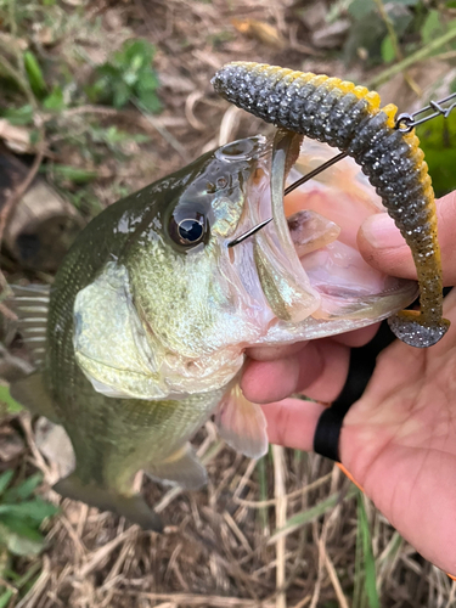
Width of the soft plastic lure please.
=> 0.016 meters
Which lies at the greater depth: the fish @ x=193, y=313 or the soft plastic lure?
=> the fish
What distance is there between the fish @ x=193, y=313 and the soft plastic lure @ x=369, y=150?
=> 0.104 meters
